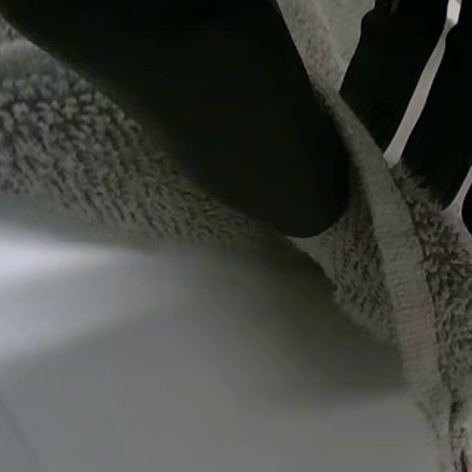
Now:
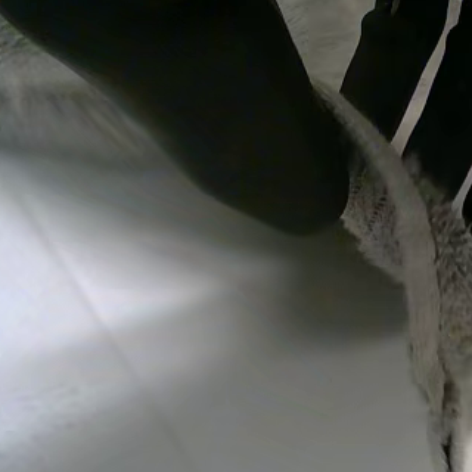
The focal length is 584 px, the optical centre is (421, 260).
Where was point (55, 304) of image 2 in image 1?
out of view
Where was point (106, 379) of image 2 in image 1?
out of view
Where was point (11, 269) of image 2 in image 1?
out of view
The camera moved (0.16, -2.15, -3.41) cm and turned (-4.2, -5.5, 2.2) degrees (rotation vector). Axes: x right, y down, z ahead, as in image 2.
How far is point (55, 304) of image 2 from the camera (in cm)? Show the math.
Match in image 1: out of view, so can't triangulate
Estimated depth ≈ 15.0 cm
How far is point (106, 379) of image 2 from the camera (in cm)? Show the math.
Match in image 1: out of view, so can't triangulate
Estimated depth ≈ 14.6 cm
